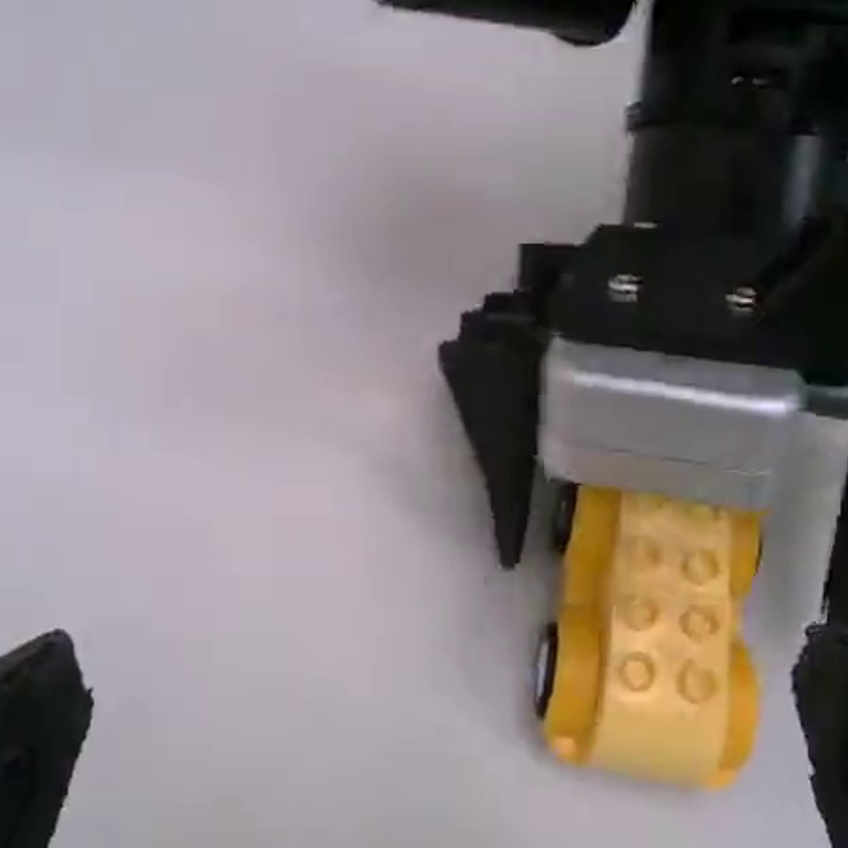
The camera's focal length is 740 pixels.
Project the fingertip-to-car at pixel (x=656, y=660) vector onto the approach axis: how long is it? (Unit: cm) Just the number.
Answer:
7.4
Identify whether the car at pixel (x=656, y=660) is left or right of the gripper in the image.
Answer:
right
